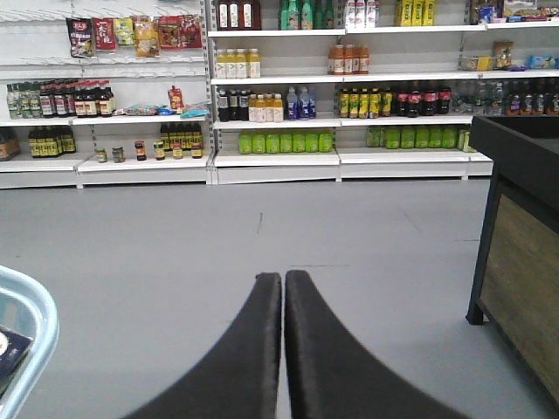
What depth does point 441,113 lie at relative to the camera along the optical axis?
297.4cm

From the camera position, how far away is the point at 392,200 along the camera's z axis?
272.2 cm

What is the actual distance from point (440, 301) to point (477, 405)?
51.2cm

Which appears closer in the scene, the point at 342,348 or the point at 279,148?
the point at 342,348

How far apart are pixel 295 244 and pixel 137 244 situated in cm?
83.4

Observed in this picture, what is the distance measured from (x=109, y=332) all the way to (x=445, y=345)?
3.984 feet

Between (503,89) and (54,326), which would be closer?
(54,326)

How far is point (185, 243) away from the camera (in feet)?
7.35

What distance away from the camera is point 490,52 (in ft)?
9.86

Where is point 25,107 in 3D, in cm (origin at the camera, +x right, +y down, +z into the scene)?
(-178.8, -63.0, 311.5)

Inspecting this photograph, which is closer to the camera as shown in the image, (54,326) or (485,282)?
(54,326)

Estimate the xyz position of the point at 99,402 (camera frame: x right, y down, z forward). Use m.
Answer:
(-0.534, 0.624, 1.314)

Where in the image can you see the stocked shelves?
[279,106]

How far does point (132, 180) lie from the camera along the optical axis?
3.13 metres

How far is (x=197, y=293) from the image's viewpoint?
1808 millimetres

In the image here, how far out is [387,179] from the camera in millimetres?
3043

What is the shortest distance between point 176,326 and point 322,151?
1.89m

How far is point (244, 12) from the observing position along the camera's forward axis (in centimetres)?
283.0
